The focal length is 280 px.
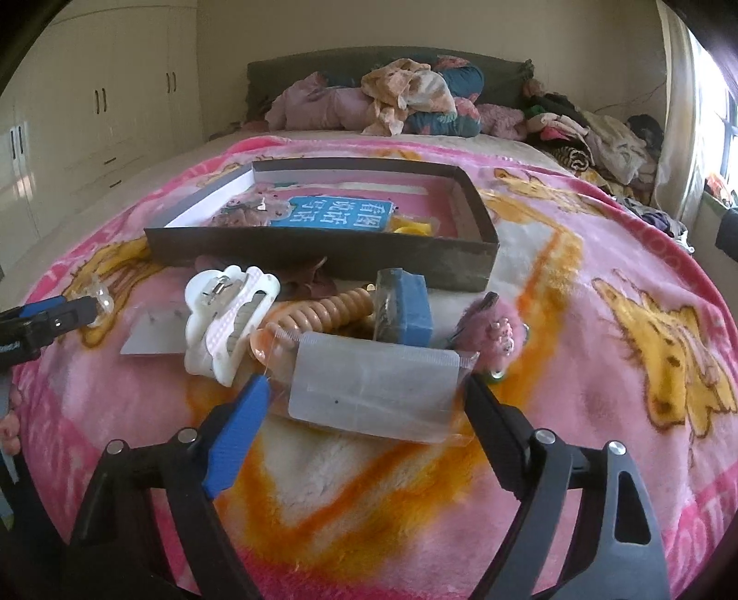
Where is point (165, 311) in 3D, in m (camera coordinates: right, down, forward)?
(-0.133, 0.006, 0.153)

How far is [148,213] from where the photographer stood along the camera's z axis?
334 millimetres

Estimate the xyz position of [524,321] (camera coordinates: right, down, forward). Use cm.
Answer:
(10.0, 1.1, 15.9)

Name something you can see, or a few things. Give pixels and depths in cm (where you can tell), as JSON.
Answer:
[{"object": "blue card", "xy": [339, 214], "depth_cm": 27.4}, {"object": "blue block", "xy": [406, 306], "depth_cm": 12.5}, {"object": "dark shallow box", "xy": [323, 251], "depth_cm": 18.2}, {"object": "clear plastic pouch", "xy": [373, 386]}, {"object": "peach ridged clip", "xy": [323, 314], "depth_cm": 14.4}, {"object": "wardrobe", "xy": [92, 120]}]

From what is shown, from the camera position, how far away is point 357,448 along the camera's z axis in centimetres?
10.9

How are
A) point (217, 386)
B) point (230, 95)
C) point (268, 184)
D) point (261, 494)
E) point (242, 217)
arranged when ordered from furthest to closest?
1. point (230, 95)
2. point (268, 184)
3. point (242, 217)
4. point (217, 386)
5. point (261, 494)

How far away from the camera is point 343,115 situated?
1051mm

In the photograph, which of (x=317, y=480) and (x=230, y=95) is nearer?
(x=317, y=480)

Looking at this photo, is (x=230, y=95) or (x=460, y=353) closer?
(x=460, y=353)

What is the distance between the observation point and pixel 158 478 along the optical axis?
52mm

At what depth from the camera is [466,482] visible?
0.311 ft

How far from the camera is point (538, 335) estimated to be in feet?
0.487

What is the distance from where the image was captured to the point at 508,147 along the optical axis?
3.073 feet

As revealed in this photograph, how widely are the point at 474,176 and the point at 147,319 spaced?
50.0 cm

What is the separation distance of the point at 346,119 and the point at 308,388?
1.274 metres

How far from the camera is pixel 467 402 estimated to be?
0.335ft

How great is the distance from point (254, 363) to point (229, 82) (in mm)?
2887

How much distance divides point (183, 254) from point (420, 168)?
299 millimetres
